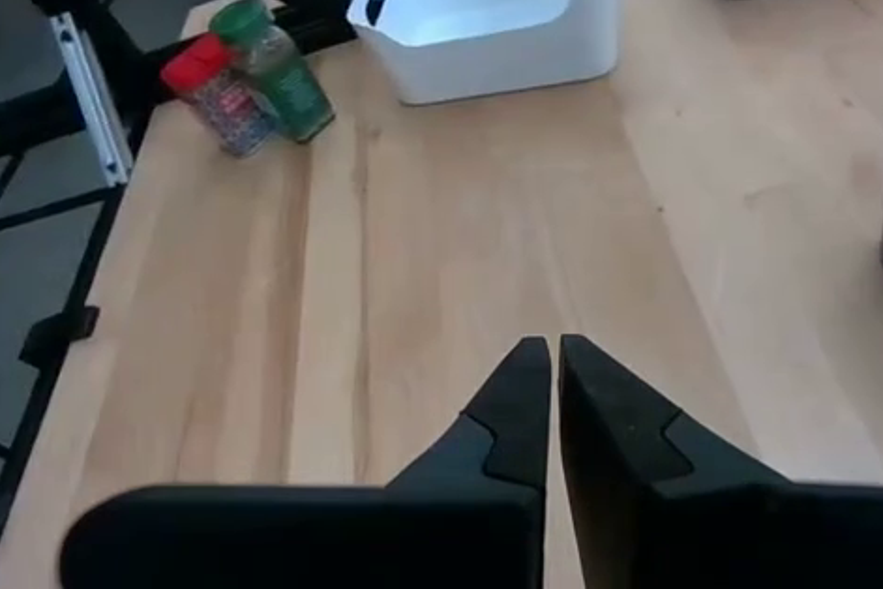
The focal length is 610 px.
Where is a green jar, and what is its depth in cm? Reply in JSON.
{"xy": [270, 64], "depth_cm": 45.0}
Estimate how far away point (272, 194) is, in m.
0.475
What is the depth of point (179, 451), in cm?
35.3
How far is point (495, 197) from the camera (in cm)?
40.8
